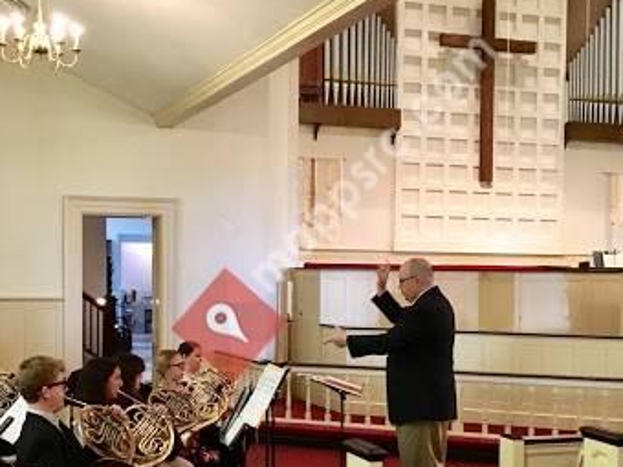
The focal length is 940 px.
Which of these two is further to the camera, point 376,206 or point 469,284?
point 376,206

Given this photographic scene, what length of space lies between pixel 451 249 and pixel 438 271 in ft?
9.29

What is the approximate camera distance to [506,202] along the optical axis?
10707mm

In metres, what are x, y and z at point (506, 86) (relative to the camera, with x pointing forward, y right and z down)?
(10.72, 2.24, -1.68)

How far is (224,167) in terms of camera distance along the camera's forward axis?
8585 millimetres

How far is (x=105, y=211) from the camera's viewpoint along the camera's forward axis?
8280mm

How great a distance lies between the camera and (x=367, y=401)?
7.29 m

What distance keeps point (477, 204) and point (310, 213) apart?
2034 millimetres

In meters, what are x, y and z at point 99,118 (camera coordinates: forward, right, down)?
(8.25, -1.84, -1.01)

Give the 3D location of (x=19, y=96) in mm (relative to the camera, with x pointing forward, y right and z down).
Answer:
(8089, -2490, -1173)

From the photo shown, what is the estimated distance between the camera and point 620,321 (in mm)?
7264

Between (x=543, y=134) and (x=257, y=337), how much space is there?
445 cm

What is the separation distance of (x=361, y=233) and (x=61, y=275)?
3.31 meters

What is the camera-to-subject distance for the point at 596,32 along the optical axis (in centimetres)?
1126

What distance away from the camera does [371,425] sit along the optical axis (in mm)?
7046

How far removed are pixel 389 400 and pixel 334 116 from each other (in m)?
5.80

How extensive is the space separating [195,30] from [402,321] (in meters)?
2.41

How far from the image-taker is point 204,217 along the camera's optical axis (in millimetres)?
8523

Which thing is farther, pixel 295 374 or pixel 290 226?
pixel 290 226

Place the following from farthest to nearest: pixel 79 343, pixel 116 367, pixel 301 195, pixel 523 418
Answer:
1. pixel 301 195
2. pixel 79 343
3. pixel 523 418
4. pixel 116 367

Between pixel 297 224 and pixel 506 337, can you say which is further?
pixel 297 224

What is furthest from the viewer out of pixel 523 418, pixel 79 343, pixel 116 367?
pixel 79 343

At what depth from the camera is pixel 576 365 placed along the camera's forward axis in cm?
698
